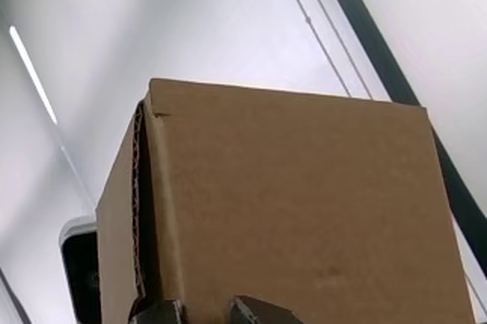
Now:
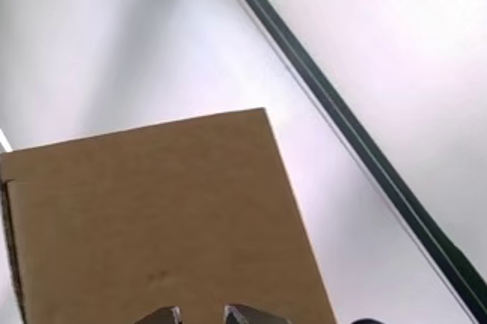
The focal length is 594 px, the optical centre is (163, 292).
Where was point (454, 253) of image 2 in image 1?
[482, 224]
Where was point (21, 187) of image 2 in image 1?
moved
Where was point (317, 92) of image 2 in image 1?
[364, 40]
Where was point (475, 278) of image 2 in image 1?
out of view
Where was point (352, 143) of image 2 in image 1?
[393, 99]
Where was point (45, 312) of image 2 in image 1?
moved
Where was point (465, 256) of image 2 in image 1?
out of view
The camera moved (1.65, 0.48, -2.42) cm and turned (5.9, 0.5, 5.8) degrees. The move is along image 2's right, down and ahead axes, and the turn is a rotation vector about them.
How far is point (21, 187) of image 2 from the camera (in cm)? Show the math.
In image 1: it moved, so can't triangulate
Depth ≈ 12.7 cm
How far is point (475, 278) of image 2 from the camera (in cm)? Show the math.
In image 1: out of view, so can't triangulate
Depth ≈ 101.1 cm
